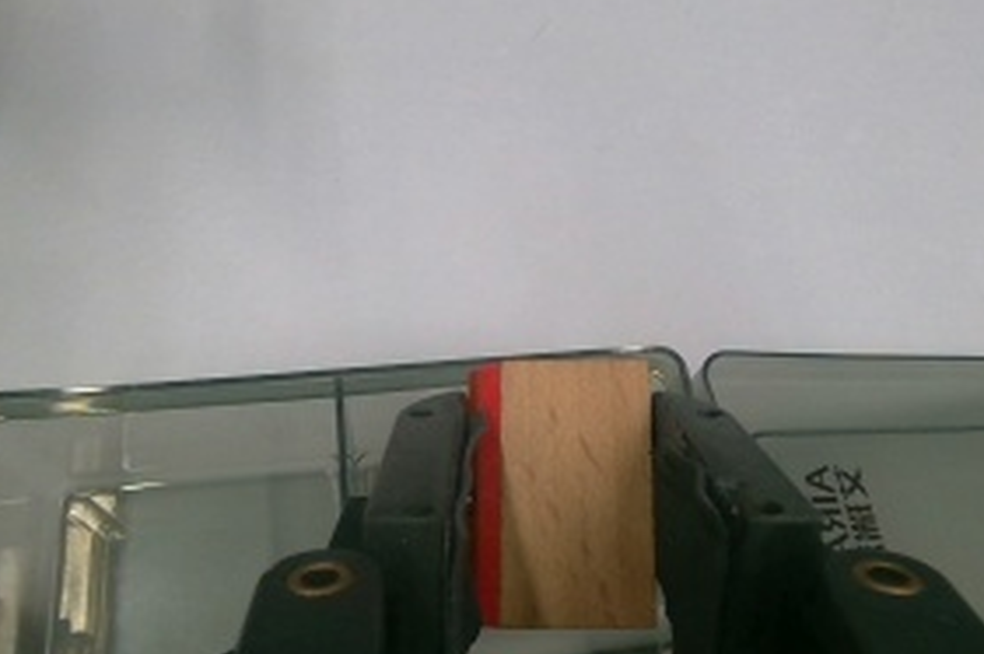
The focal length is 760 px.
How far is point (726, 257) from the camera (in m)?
0.212
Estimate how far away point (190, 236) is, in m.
0.197
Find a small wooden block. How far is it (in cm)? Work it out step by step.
Pixel: (562, 470)
Endpoints: (559, 360), (565, 626)
Span in pixels = √((565 − 559)² + (626 − 360)²) = 266 px
Real span ≈ 2.9 cm
Depth = focal length × real span ÷ span in pixels = 760 × 2.9 ÷ 266 = 8.3 cm
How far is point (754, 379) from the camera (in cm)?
16.2
